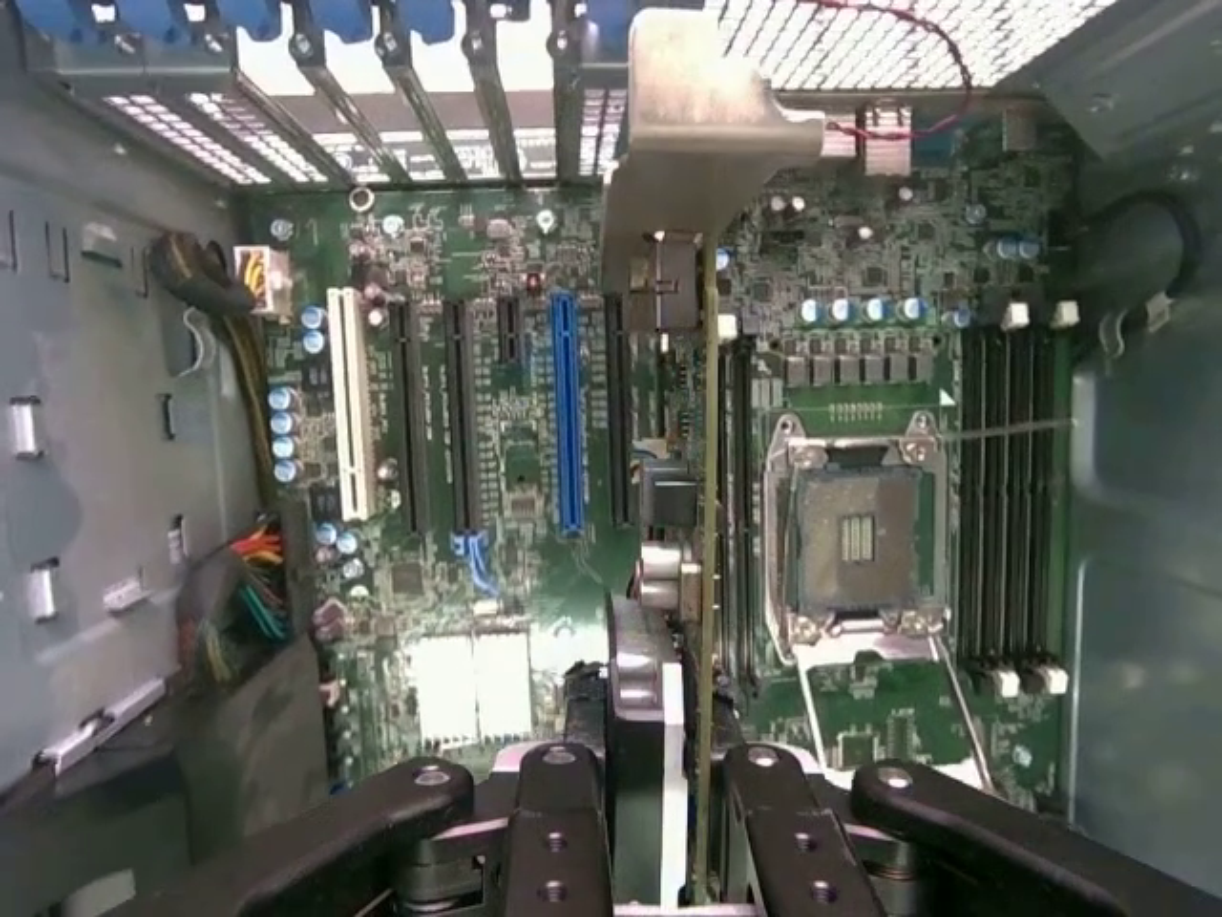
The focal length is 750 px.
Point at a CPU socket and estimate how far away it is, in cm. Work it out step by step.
Position in the image: (856, 535)
Edges: (854, 438), (854, 658)
Apparent size = 658 - 438 = 220 px
Actual size: about 8.8 cm
Depth = focal length * actual size / apparent size = 750 * 8.8 / 220 = 30.0 cm
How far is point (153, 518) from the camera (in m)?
0.223
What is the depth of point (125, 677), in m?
0.203
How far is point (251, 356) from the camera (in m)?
0.280
